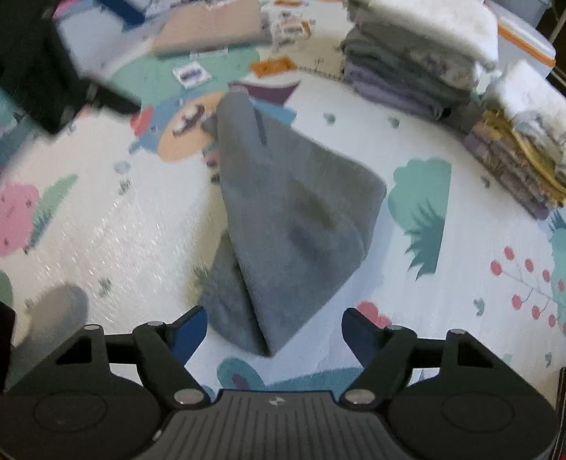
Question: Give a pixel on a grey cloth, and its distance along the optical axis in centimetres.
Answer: column 299, row 222, 31 cm

